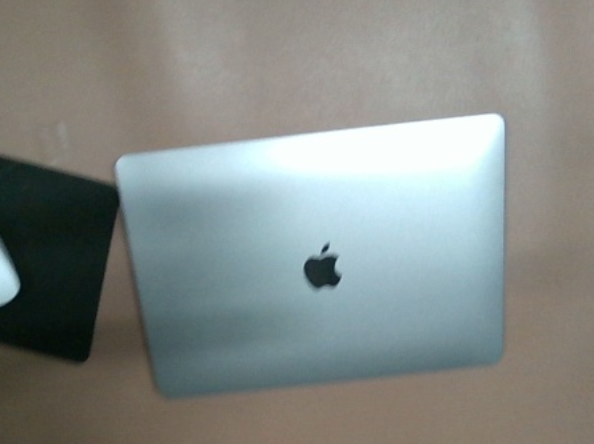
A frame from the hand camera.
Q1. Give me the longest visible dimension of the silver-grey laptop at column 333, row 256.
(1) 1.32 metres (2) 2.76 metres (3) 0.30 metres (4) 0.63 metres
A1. 3

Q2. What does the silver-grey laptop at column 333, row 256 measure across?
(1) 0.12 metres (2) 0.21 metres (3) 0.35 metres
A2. 2

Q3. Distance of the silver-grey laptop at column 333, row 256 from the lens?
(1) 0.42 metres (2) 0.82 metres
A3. 1

